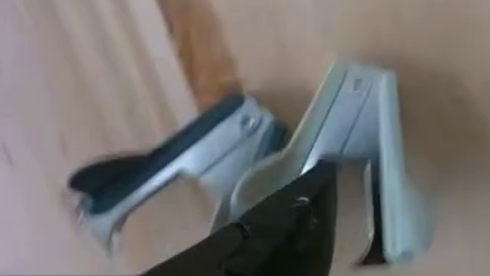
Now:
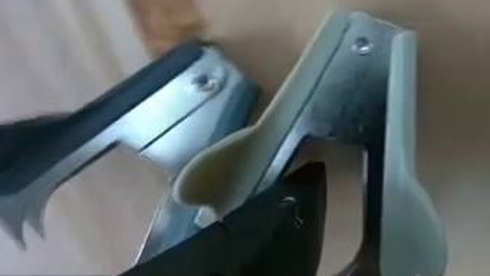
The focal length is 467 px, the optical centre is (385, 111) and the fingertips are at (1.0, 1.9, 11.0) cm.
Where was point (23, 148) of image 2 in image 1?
[117, 178]
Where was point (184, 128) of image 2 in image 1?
[231, 158]
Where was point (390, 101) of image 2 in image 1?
[381, 124]
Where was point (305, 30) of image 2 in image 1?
[315, 79]
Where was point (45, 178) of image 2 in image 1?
[128, 201]
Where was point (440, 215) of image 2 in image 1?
[430, 208]
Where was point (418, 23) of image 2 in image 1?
[397, 68]
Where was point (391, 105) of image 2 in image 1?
[383, 127]
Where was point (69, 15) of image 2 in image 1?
[138, 79]
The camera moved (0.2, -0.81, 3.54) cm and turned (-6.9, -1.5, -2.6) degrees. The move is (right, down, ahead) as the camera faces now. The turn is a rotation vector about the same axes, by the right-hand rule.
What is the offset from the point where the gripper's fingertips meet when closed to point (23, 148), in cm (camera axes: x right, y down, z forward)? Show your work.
Match in image 1: (117, 178)
Lens distortion: small
Without the rotation = (117, 178) rotated by (6.9, 1.5, 2.6) degrees = (134, 109)
Disparity in x = 134 - 23 = 111 px
Pixels from centre = 134 - 385 = -251 px
Depth = (focal length * move right - pixels from centre * move ahead) / disparity = (467 * 0.2 - (-251) * 3.54) / 111 = (93.4 - (-888.54)) / 111 = 981.94 / 111 = 8.8 cm
Right of the camera = (x - centre x) * depth / focal length = (23 - 385) * 8.8 / 467 = -6.8 cm
Down from the camera = (y - centre y) * depth / focal length = (148 - 111) * 8.8 / 467 = 0.7 cm
From the fingertips = (right, down, depth) - fingertips = (-6.8, 0.7, 8.8) - (1.0, 1.9, 11.0) = (-7.8, -1.2, -2.2) cm
Between the fingers? no
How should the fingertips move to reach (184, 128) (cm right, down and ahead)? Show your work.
Match in image 1: (231, 158)
Lens distortion: small
Without the rotation = (231, 158) rotated by (6.9, 1.5, 2.6) degrees = (244, 95)
Disparity in x = 244 - 184 = 60 px
Pixels from centre = 244 - 385 = -141 px
Depth = (focal length * move right - pixels from centre * move ahead) / disparity = (467 * 0.2 - (-141) * 3.54) / 60 = (93.4 - (-499.14)) / 60 = 592.54 / 60 = 9.9 cm
Right of the camera = (x - centre x) * depth / focal length = (184 - 385) * 9.9 / 467 = -4.3 cm
Down from the camera = (y - centre y) * depth / focal length = (128 - 111) * 9.9 / 467 = 0.4 cm
From the fingertips = (right, down, depth) - fingertips = (-4.3, 0.4, 9.9) - (1.0, 1.9, 11.0) = (-5.3, -1.5, -1.1) cm
Between the fingers? no
